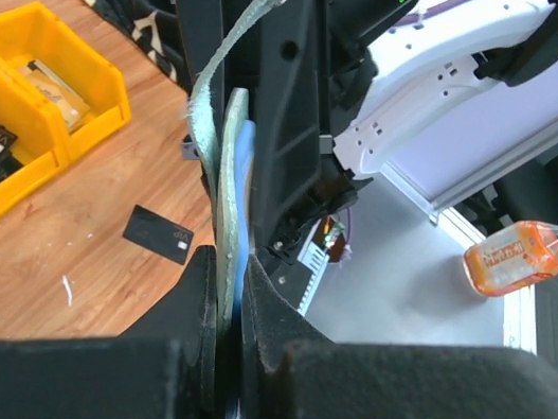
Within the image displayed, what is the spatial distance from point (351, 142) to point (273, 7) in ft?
1.368

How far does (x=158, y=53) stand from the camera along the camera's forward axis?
0.709 m

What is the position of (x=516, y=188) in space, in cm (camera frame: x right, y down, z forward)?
(114.0, -10.5, 232.3)

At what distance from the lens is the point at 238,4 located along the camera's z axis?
0.649 ft

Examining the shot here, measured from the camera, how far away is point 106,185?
55.6 centimetres

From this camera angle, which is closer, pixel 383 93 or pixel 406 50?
pixel 406 50

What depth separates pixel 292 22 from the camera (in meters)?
0.187

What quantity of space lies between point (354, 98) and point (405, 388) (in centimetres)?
33.3

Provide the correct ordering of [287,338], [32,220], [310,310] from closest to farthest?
[287,338] < [32,220] < [310,310]

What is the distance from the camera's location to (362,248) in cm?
78.7

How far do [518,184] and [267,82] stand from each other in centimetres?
247.1

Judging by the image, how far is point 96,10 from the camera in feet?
2.292

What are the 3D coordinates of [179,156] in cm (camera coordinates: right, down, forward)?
(-14.5, -7.7, 65.2)

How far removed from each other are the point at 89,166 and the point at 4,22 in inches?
7.59

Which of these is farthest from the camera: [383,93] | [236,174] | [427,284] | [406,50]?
[427,284]

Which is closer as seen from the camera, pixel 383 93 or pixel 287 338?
pixel 287 338

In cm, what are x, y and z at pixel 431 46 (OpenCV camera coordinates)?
(12.1, -13.1, 37.6)

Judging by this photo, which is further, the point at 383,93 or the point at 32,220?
the point at 32,220

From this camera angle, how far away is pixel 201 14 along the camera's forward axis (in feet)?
0.630

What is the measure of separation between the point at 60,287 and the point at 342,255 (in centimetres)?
43.1

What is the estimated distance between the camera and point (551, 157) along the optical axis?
8.688 ft

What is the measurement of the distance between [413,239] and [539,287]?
8.099 ft

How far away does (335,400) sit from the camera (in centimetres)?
3.2
